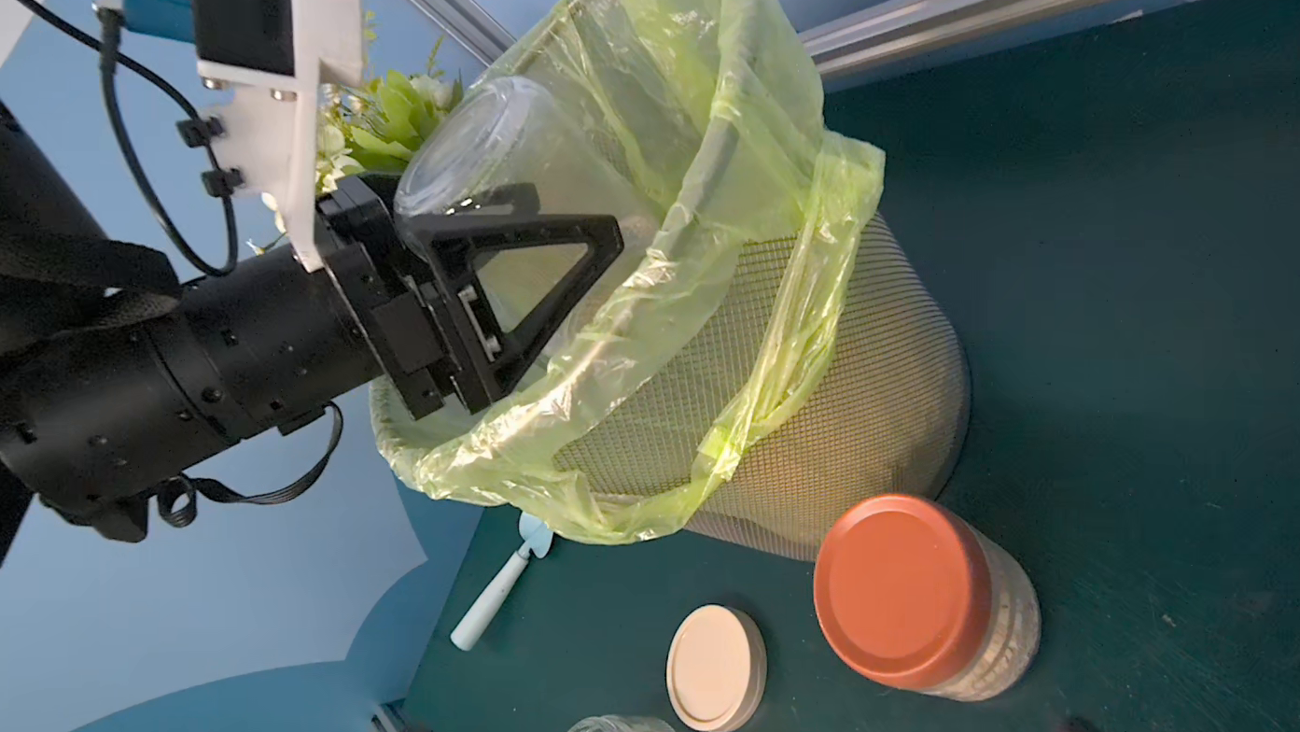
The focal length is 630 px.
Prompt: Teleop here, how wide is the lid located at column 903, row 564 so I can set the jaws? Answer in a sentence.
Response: A gripper closing on the lid located at column 903, row 564 needs an opening of about 3 inches.

